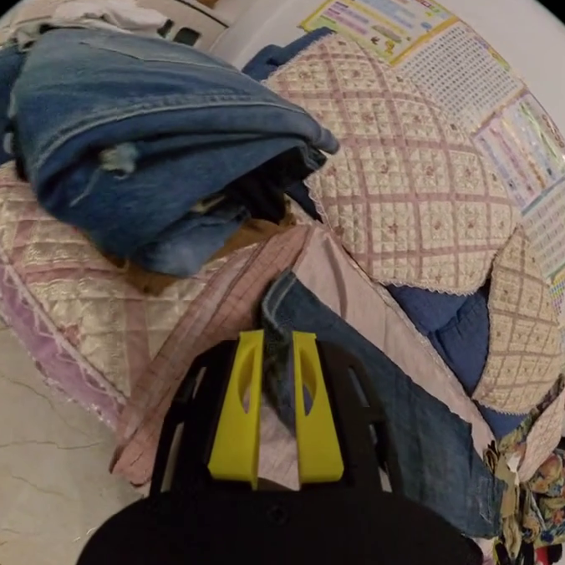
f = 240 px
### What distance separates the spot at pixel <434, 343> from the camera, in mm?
Roughly 1556mm from the viewpoint.

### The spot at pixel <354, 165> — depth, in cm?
The camera is 116cm from the spot at pixel <354, 165>.

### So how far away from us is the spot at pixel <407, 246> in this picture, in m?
Depth: 1.24m.

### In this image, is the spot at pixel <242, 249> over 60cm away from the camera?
Yes

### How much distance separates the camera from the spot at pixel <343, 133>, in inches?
The spot at pixel <343, 133> sits about 45in away.

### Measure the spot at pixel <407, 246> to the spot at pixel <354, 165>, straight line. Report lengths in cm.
Around 53cm, point to point.

